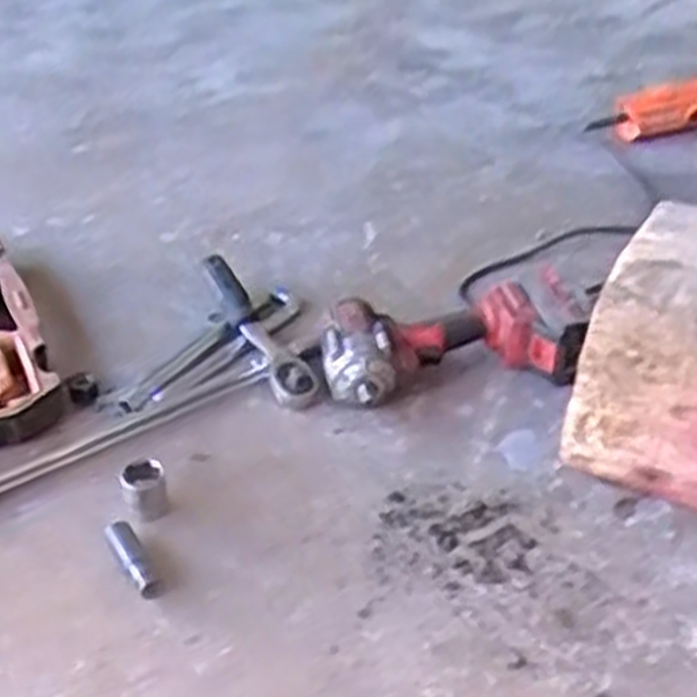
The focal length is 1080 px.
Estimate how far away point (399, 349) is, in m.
1.032
